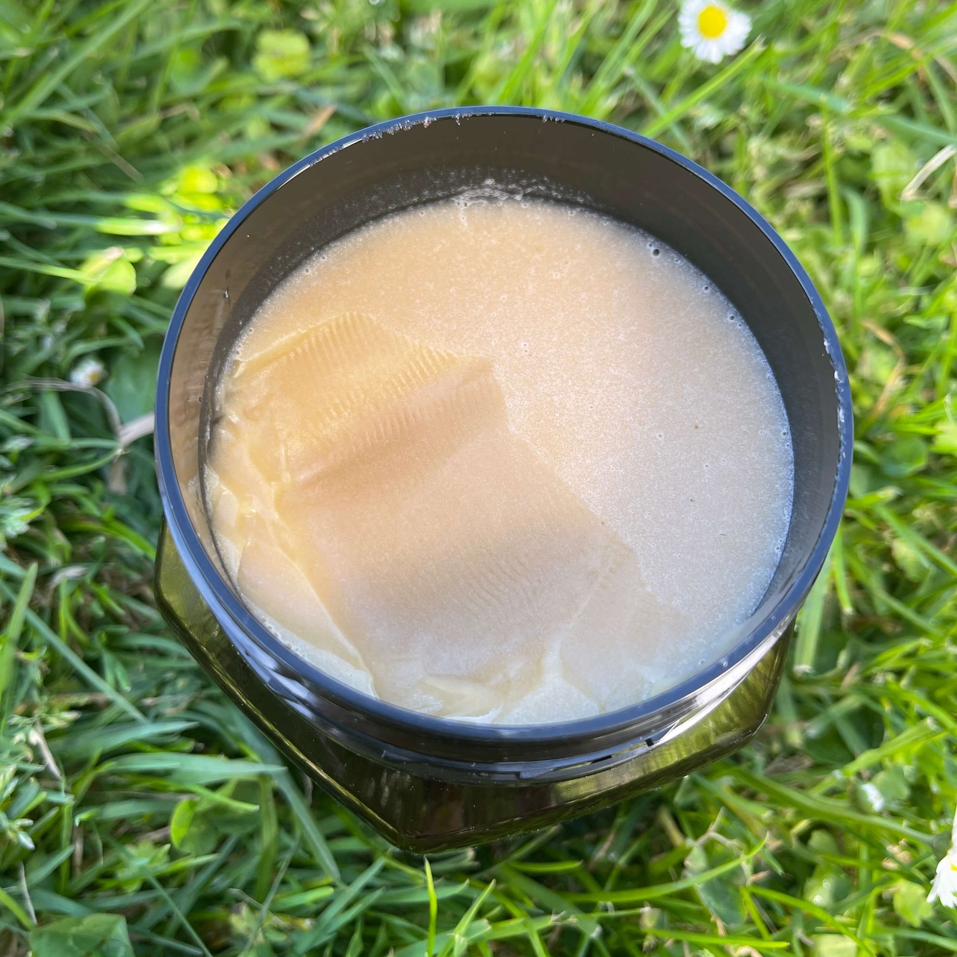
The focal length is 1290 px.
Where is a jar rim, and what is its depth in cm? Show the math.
Pixel: (465, 728)
Edges: (159, 393), (805, 594)
Size in pixels = sqrt((805 - 159)^2 + (594 - 393)^2) = 677 px
Physical size ≈ 7.1 cm
Depth = focal length * physical size / size in pixels = 1290 * 7.1 / 677 = 13.5 cm
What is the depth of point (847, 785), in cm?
18.7
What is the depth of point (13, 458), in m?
0.188
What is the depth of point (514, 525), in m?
0.153
